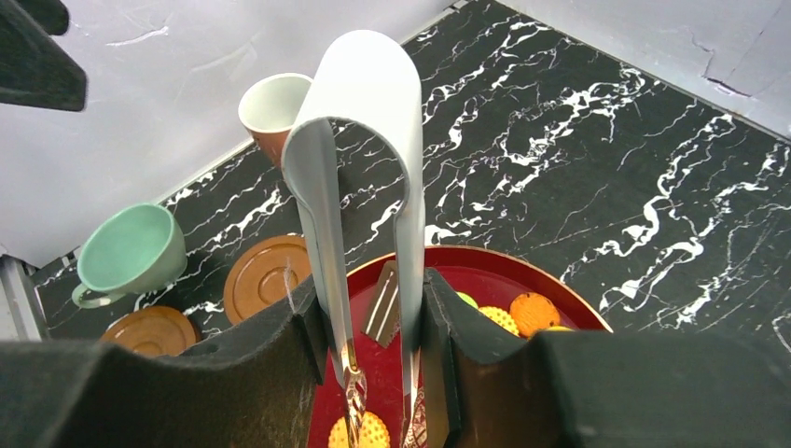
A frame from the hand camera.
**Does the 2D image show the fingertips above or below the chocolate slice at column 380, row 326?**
Above.

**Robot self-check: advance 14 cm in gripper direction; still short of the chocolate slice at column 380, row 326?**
No.

